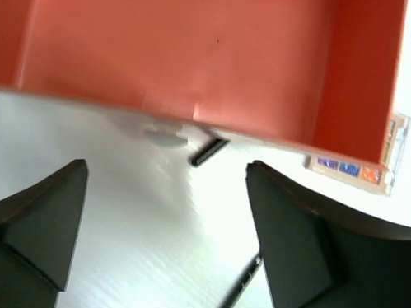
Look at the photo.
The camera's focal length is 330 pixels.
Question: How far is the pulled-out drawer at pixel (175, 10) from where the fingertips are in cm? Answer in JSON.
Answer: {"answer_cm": 9.5}

